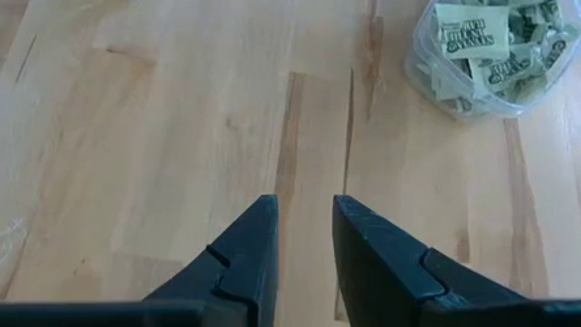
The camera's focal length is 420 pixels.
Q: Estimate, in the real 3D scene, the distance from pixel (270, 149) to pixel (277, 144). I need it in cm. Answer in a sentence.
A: As the crow flies, pixel (270, 149) to pixel (277, 144) is 0.6 cm.
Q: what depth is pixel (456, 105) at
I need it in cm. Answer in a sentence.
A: From the lens, pixel (456, 105) is about 29.5 cm away.
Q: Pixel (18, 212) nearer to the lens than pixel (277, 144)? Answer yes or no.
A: yes
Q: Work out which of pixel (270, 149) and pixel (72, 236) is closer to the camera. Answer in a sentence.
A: Between pixel (72, 236) and pixel (270, 149), the nearer to the camera turns out to be pixel (72, 236).
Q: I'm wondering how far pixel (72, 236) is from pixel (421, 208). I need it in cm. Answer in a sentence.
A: The direct distance between pixel (421, 208) and pixel (72, 236) works out to 21.0 cm.
